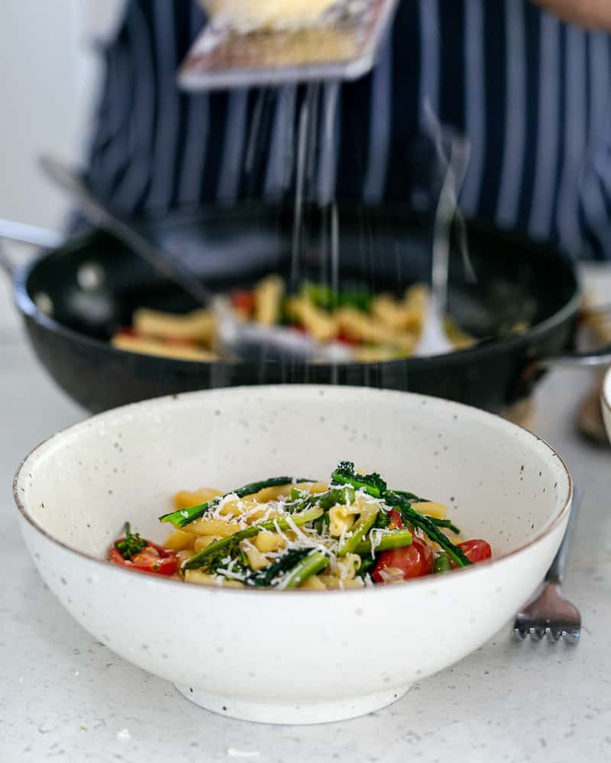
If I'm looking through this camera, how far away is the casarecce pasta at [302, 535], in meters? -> 0.576 m
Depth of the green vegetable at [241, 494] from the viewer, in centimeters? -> 64.4 cm
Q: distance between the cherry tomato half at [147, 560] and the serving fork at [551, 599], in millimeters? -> 162 mm
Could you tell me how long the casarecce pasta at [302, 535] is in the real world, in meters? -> 0.140 m
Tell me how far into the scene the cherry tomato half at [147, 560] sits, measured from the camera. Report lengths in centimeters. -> 61.6 cm
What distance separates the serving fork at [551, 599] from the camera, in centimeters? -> 63.7 cm
